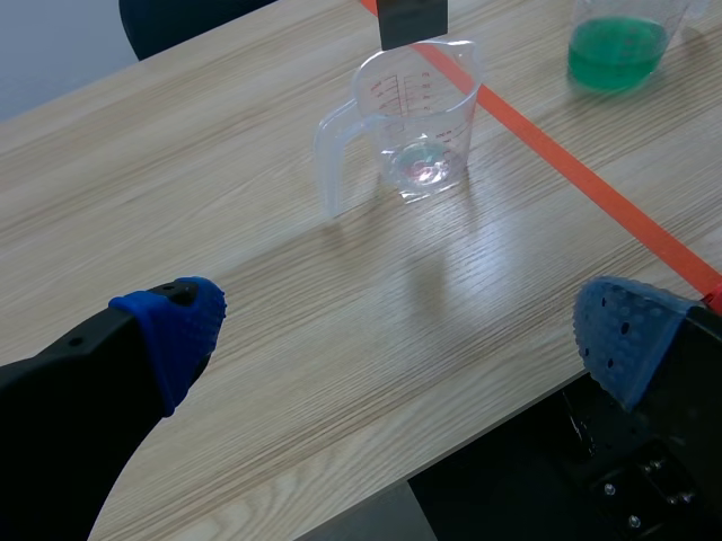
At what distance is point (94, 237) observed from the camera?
406 mm

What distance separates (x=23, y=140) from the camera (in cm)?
51.4

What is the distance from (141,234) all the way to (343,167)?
0.628ft

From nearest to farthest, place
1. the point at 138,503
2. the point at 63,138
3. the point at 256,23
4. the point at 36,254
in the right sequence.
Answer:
1. the point at 138,503
2. the point at 36,254
3. the point at 63,138
4. the point at 256,23

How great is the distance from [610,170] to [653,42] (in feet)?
0.373

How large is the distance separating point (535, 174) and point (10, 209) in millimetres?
508

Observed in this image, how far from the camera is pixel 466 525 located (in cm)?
43.7

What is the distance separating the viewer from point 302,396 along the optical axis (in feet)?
0.958

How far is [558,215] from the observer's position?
1.083 ft

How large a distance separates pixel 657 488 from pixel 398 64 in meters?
0.433

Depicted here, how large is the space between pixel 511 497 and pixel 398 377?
0.249m

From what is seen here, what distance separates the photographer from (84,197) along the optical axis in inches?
17.29

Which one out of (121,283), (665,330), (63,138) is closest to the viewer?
(665,330)

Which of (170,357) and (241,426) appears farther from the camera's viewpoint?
(241,426)

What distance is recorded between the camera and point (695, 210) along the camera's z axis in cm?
31.2

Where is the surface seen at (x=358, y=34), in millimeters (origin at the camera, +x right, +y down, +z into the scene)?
(-7, -284, 507)

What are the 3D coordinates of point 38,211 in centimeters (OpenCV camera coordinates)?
(-32.7, -6.9, 44.1)

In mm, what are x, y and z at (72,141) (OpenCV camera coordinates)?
(-329, -157, 495)

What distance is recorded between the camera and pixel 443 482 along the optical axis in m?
0.460

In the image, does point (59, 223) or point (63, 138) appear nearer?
point (59, 223)

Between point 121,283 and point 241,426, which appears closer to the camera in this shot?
point 241,426

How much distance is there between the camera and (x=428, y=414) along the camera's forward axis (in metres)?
0.272

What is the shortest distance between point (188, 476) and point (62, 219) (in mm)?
299
